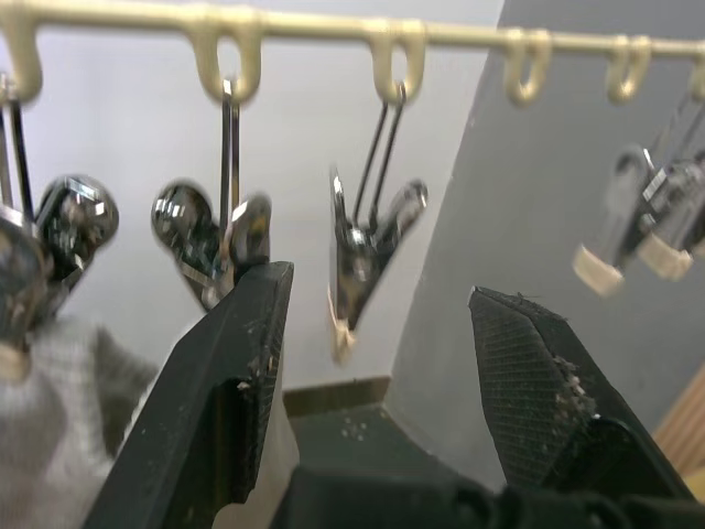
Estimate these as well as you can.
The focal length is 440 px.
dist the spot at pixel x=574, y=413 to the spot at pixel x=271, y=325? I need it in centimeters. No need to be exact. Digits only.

5

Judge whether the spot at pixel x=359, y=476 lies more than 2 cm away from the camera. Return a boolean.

true

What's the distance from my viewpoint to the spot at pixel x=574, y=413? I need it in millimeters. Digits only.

65

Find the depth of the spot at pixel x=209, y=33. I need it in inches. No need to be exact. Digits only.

5

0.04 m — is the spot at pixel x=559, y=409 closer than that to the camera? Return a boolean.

false

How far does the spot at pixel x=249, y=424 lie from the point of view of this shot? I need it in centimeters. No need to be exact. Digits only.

7

